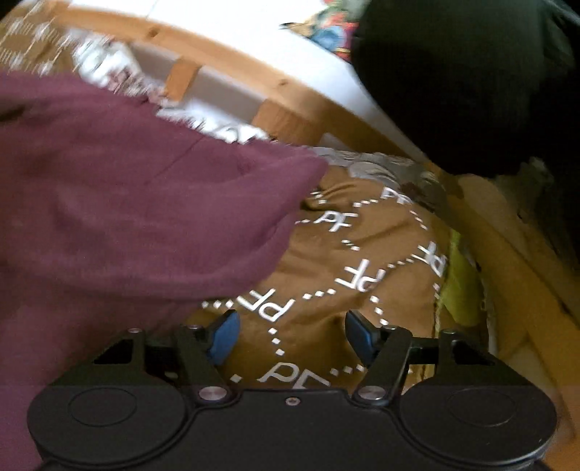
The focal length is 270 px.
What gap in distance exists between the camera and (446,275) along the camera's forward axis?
21.7 cm

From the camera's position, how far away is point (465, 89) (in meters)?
0.16

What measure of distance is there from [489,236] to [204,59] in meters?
0.54

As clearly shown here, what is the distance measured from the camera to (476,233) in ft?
1.13

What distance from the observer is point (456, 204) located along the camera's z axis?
41.1 centimetres

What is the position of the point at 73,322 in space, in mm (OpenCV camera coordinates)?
(-129, 42, 115)

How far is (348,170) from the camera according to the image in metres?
0.34

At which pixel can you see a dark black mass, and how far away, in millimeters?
(453, 83), 164 millimeters

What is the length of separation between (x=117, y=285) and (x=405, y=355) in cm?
16.5

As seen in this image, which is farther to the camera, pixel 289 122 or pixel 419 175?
pixel 289 122

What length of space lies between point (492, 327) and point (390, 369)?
0.894ft

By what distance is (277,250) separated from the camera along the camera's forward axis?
0.21 m

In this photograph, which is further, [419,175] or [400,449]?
[419,175]

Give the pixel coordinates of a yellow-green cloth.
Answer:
(460,286)

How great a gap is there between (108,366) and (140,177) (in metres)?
0.21

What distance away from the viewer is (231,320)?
11.8 cm

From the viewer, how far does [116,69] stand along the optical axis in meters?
0.33

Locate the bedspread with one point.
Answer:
[344, 261]

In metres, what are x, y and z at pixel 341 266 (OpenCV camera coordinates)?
(0.037, 0.013, 0.208)

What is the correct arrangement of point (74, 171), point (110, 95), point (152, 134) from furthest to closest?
point (110, 95), point (152, 134), point (74, 171)
